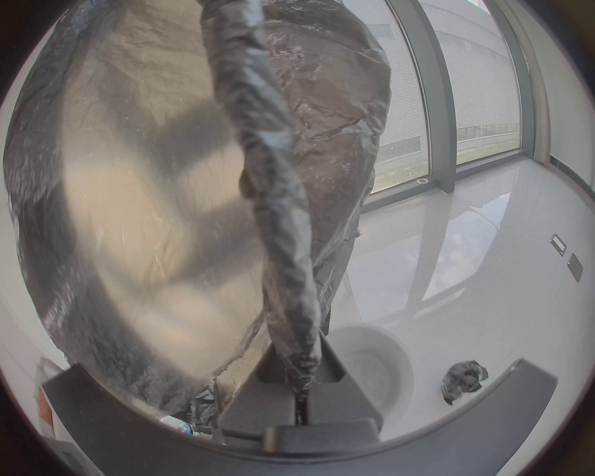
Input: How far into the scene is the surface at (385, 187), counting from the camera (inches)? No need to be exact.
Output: 34
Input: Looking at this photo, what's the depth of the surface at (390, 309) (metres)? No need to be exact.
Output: 0.46
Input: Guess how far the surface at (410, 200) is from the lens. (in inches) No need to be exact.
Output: 31
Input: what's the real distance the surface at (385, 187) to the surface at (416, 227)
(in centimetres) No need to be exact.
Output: 33
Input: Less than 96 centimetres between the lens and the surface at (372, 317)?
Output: yes
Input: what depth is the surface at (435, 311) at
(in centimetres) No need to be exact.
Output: 38
